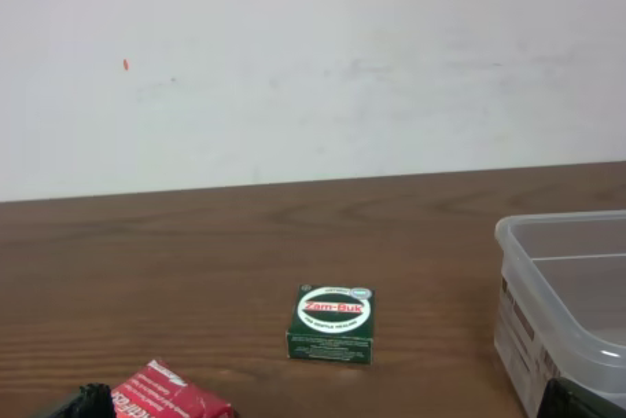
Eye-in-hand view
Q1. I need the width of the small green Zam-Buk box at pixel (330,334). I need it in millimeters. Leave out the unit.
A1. 59

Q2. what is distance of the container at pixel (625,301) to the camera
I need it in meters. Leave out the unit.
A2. 0.345

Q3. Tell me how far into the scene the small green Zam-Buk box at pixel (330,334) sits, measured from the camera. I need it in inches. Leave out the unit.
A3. 12.6

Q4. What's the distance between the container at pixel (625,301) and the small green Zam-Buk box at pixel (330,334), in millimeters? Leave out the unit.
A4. 233

